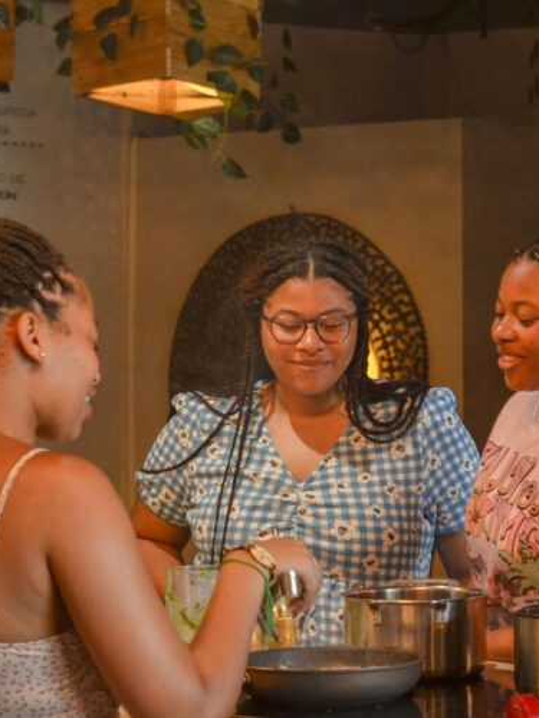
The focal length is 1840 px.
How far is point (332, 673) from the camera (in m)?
2.352
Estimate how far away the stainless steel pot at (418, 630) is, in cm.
258.0
